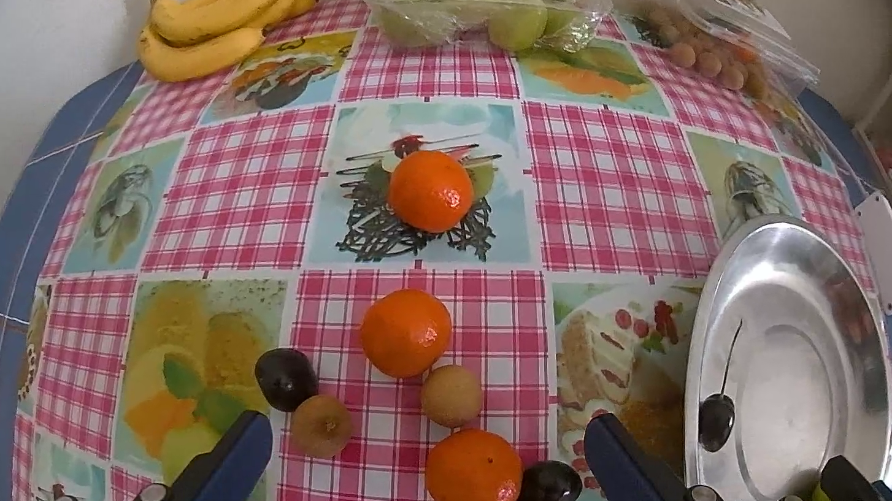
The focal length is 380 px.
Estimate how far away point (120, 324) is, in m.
0.18
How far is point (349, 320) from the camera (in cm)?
17.6
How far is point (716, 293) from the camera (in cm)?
13.5
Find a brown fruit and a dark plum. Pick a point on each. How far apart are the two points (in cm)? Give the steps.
Brown fruit: pixel (321, 424), depth ≈ 13.9 cm
Dark plum: pixel (285, 379), depth ≈ 14.5 cm
Difference in the image plane ≈ 2.3 cm
Depth difference = 14.5 − 13.9 = 0.6 cm
Total distance = √(difference in the image plane² + depth difference²) = √(2.3² + 0.6²) = 2.4 cm
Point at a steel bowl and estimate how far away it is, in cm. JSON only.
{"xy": [726, 264], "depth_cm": 13.7}
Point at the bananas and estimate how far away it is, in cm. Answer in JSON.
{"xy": [216, 19], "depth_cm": 22.4}
